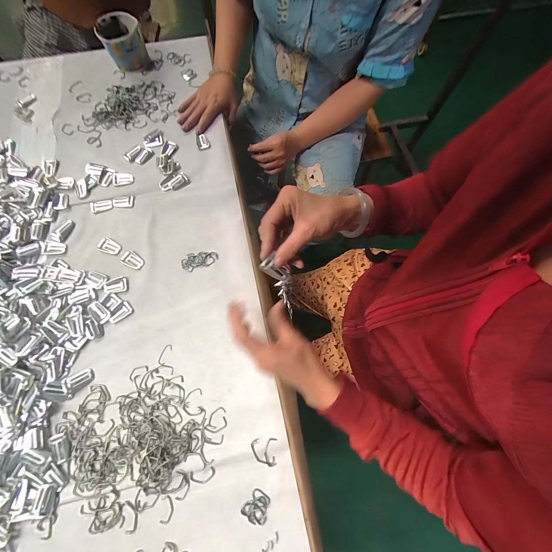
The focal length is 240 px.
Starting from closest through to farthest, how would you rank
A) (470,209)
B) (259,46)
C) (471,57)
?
(470,209), (259,46), (471,57)

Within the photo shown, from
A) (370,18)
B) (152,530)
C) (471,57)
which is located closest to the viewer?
(152,530)

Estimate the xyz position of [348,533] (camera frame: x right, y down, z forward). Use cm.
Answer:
(28.2, 99.9, 94.6)

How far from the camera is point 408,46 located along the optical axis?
0.455 metres

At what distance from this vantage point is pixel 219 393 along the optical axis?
399 mm

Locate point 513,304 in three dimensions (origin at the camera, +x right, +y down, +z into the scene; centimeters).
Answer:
(14.8, 1.8, 15.2)

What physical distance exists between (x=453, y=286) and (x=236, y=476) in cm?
38.7

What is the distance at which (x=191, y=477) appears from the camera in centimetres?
36.0

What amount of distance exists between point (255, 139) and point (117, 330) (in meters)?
0.592

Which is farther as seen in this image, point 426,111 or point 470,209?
point 426,111

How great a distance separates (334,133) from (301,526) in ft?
2.513

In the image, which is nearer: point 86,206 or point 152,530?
point 152,530

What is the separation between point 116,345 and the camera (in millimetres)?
414

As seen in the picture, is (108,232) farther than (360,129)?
No

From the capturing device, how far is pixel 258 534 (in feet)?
1.126

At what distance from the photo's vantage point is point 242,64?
756 millimetres

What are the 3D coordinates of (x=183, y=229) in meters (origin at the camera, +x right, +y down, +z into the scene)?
(-0.182, -0.091, 0.482)

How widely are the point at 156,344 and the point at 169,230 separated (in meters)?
0.215

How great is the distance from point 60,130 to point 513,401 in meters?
0.838

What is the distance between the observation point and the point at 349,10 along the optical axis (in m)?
0.411

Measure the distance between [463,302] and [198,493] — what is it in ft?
1.410

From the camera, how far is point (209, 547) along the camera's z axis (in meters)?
0.339

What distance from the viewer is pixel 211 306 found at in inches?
17.44
